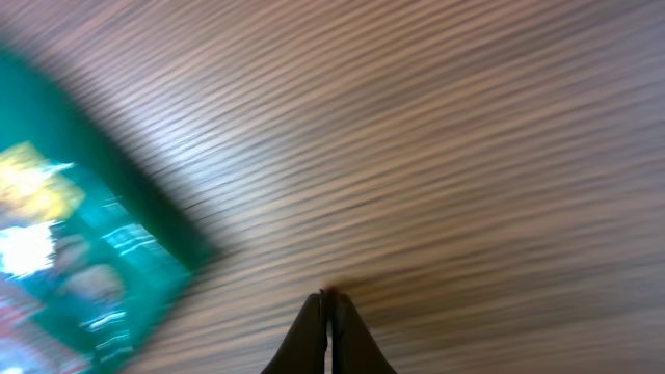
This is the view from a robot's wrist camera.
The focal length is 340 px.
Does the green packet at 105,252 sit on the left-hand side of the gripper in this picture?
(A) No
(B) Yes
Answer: B
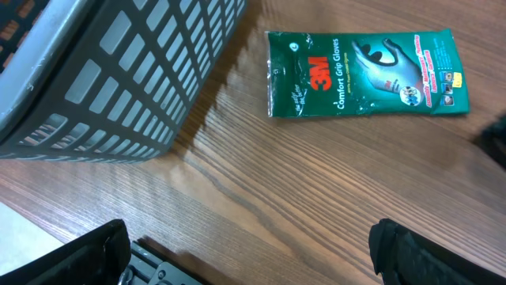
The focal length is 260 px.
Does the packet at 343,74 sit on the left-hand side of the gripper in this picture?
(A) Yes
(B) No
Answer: B
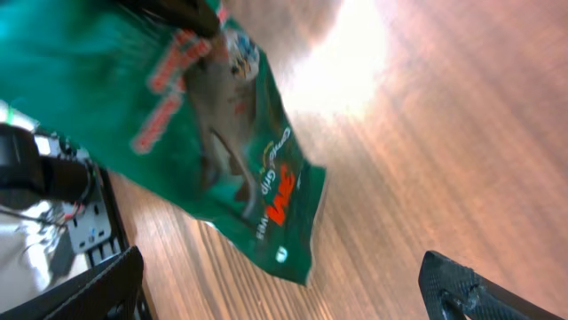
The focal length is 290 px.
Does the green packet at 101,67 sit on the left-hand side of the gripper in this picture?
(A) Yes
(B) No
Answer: A
